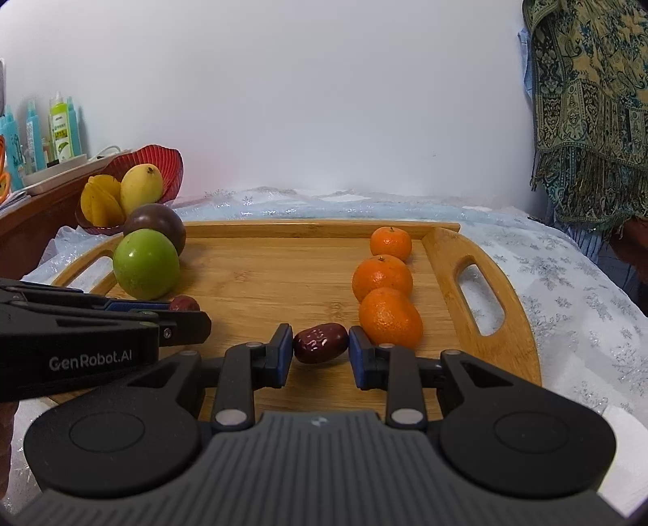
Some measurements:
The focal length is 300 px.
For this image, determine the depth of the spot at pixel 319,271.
261 mm
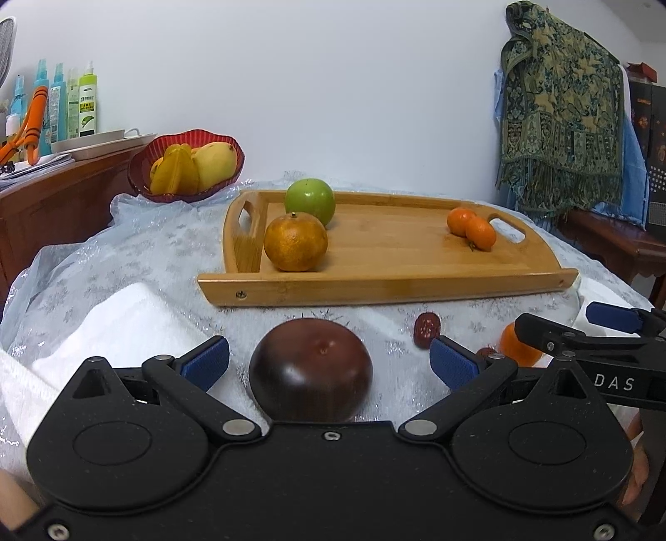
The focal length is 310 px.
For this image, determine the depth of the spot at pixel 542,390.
66 mm
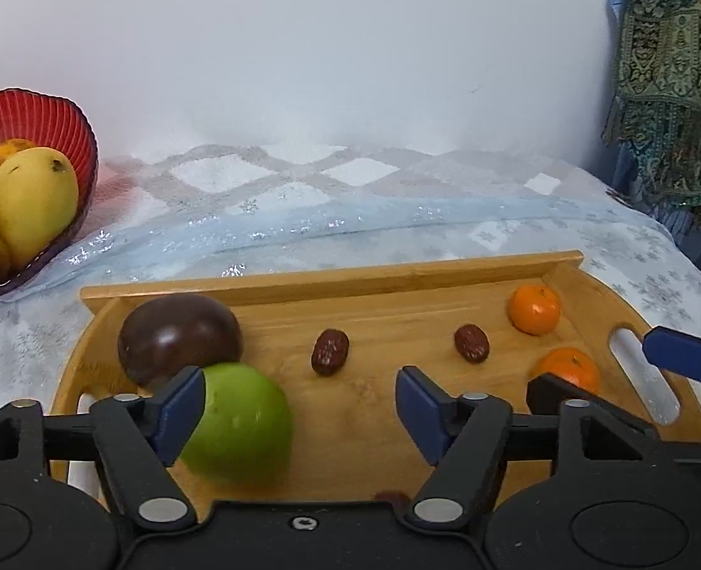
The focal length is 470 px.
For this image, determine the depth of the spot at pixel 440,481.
71 mm
